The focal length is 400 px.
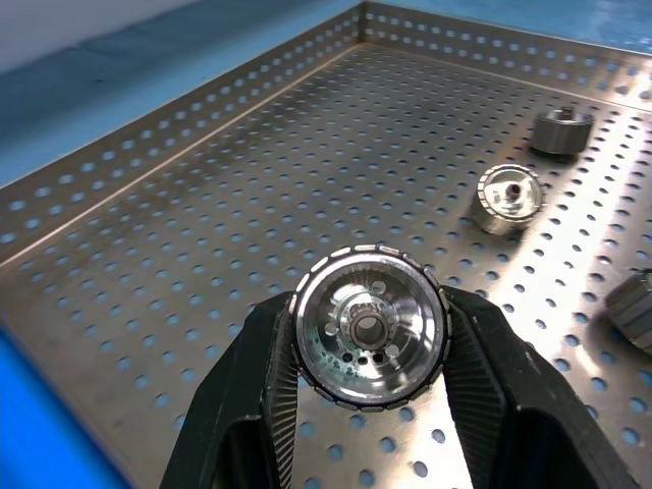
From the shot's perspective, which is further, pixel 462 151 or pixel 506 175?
pixel 462 151

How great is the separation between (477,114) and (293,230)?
208 millimetres

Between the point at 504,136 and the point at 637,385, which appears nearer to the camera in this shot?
the point at 637,385

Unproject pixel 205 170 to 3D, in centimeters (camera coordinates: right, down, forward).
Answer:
(-9.5, -6.0, 31.1)

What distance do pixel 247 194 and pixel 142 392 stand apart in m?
0.150

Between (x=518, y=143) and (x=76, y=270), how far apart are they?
0.333 meters

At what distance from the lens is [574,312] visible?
0.717 feet

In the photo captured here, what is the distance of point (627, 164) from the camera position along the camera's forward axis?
0.299 meters

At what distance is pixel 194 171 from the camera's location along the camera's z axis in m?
0.312

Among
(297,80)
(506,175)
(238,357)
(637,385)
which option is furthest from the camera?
(297,80)

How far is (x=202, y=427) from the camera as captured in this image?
60mm

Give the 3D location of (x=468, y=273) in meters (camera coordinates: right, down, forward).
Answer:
(0.083, 0.015, 0.240)

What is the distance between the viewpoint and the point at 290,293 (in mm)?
95

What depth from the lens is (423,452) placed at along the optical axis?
17.3cm

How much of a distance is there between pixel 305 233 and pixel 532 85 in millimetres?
285

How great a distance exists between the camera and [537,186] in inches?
9.67

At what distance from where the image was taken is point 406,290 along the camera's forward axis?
0.090m

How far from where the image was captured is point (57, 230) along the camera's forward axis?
0.271 metres

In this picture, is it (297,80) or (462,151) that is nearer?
(462,151)

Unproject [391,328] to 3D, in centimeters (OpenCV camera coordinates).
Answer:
(1.4, 1.8, 8.9)

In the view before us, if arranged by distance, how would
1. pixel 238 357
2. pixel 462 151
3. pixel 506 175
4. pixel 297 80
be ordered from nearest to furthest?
pixel 238 357, pixel 506 175, pixel 462 151, pixel 297 80

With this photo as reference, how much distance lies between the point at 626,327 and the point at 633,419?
0.138 feet

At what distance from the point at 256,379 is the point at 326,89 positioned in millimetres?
366
